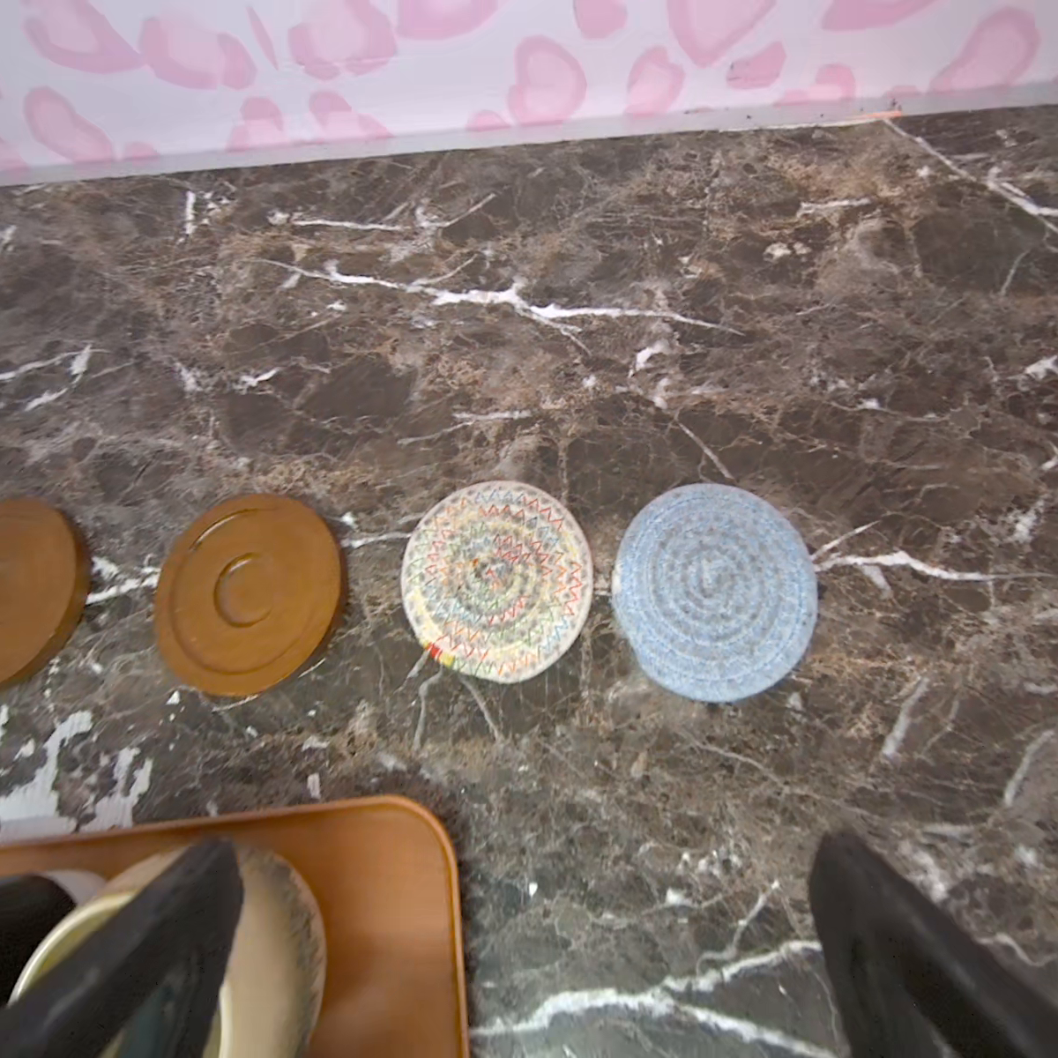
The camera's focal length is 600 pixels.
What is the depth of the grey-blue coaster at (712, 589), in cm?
31.2
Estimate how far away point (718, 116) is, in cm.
41.6
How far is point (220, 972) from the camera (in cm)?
9.0
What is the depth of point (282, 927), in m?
0.234
